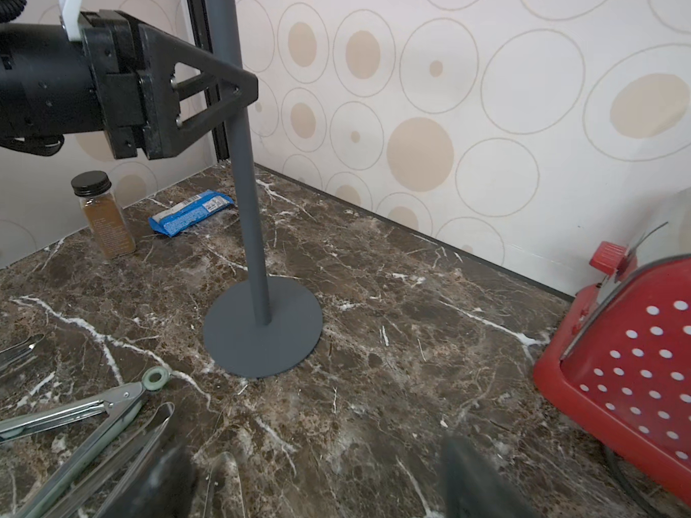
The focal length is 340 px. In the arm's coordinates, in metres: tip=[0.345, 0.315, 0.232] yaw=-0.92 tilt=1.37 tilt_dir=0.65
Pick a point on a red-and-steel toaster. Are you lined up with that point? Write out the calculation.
Red-and-steel toaster: at (670, 362)
Spot straight below the gripper: below the image
Offset right in the image ≈ 0.250 m
Offset up in the image ≈ 0.107 m
Image right, in the arm's axes = (cos(yaw), sin(yaw)) = (cos(-0.92), sin(-0.92)) = (0.606, -0.796)
Image up, in the arm's axes = (-sin(yaw), cos(yaw)) = (0.796, 0.606)
Move = offset right · image right + offset up · image up = 0.250 · (0.606, -0.796) + 0.107 · (0.796, 0.606) = (0.237, -0.134) m
Goal = tip + move = (0.345, 0.315) + (0.237, -0.134) = (0.582, 0.181) m
Distance to move = √(0.237² + (-0.134)²) = 0.272 m
Lined up (within 0.02 m)? 0.272 ≥ 0.02, so no
